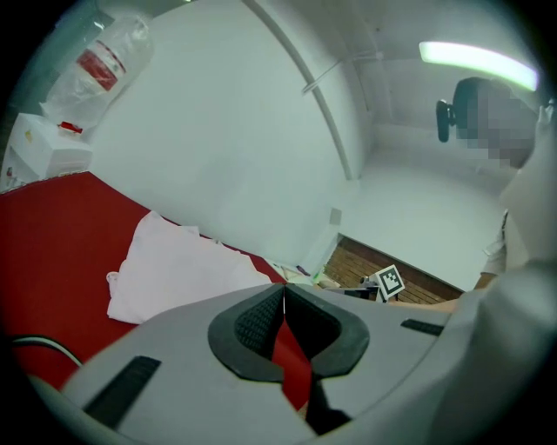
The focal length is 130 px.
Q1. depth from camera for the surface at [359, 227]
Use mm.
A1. 1460 millimeters from the camera.

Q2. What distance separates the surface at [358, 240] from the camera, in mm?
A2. It's roughly 1410 millimeters from the lens.

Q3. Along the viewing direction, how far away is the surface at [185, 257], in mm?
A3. Approximately 370 millimeters.

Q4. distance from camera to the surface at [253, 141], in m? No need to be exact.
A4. Approximately 0.70 meters.

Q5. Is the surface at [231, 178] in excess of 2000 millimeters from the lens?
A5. No.

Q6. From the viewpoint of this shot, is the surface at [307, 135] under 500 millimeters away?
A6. No.

